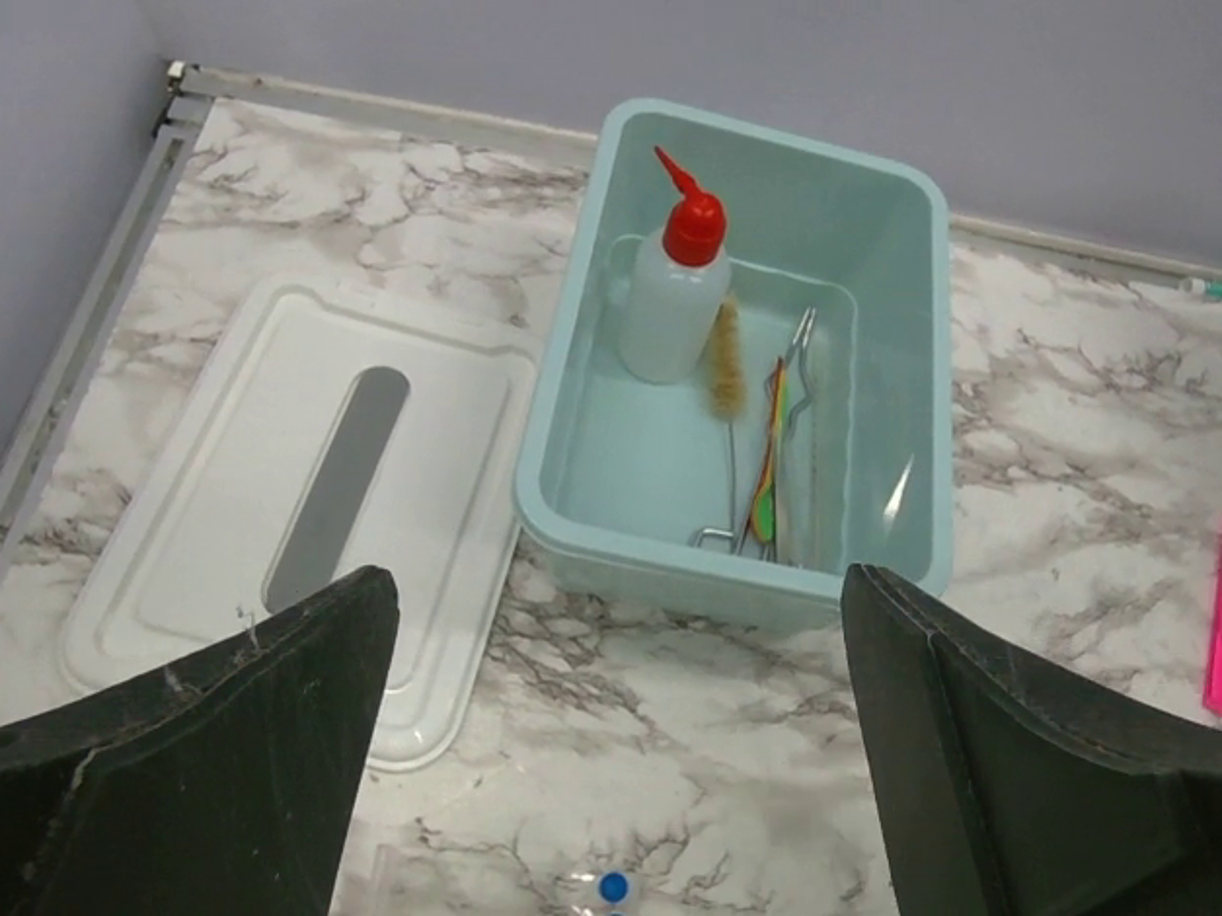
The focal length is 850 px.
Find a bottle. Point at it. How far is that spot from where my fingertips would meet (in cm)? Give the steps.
Where the fingertips would meet: pixel (623, 585), depth ≈ 14.9 cm
Bottle: pixel (683, 267), depth ≈ 49.5 cm
Ahead = object depth − fingertip depth = 49.5 − 14.9 = 34.6 cm
Right of the fingertips ≈ 1.8 cm
Down from the fingertips ≈ -14.1 cm
Straight-line distance = √(ahead² + right² + down²) = √(34.6² + 1.8² + (-14.1)²) = 37.4 cm
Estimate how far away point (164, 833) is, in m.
0.077
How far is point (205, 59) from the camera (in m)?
0.645
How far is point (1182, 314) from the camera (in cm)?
72.0
